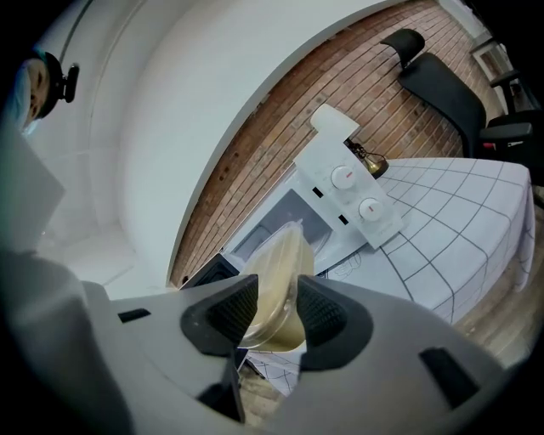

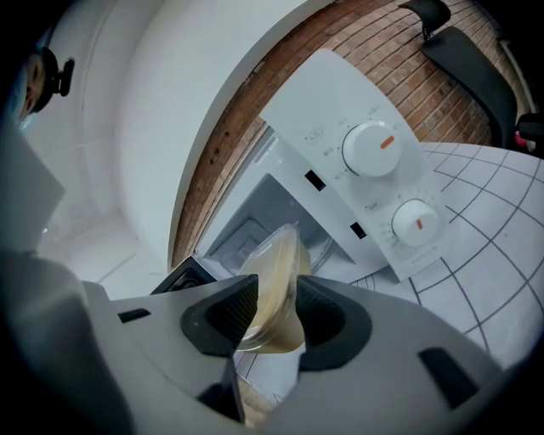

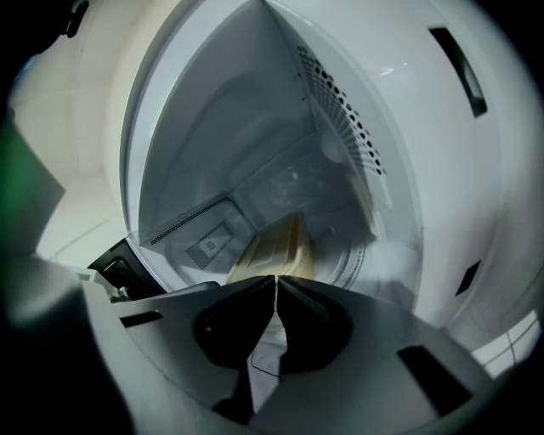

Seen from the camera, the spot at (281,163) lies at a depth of 29 centimeters.
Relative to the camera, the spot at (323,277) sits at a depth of 13 centimeters.
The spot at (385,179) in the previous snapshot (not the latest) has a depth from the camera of 8 centimeters.
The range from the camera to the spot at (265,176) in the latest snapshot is 32 centimeters.
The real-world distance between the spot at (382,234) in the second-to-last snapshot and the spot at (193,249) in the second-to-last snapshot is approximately 36 centimeters.
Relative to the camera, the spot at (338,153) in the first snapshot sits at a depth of 18 centimeters.
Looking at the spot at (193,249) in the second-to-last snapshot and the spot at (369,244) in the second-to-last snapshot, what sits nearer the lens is the spot at (369,244) in the second-to-last snapshot.
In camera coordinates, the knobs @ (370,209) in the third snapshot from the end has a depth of 18 centimeters.
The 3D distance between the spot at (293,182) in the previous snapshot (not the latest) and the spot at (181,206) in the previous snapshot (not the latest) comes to 106 centimeters.
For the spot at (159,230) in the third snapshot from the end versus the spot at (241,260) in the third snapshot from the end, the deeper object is the spot at (159,230) in the third snapshot from the end.
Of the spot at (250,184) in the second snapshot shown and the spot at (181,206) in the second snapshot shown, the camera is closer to the spot at (250,184) in the second snapshot shown.
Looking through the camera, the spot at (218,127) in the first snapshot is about 57 centimeters away.
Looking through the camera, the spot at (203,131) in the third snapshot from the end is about 59 centimeters away.
